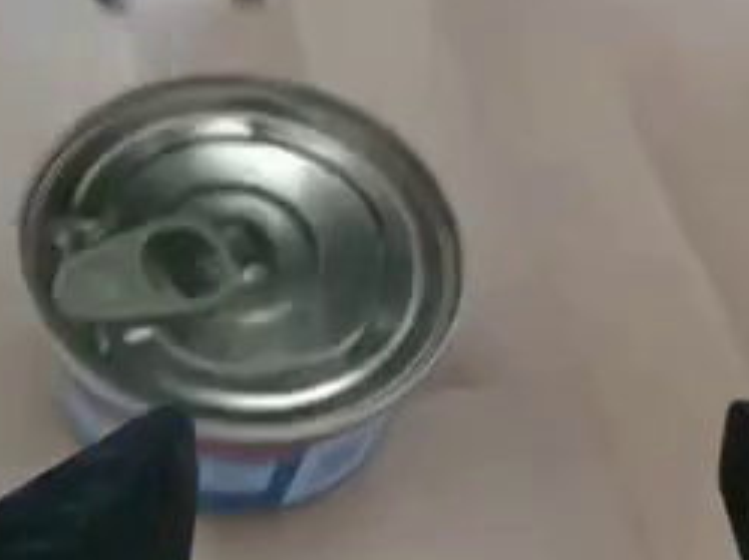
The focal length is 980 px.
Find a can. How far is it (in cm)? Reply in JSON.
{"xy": [239, 221], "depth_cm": 18.6}
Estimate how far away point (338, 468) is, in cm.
20.3
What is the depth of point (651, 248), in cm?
26.8
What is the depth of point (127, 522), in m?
0.083
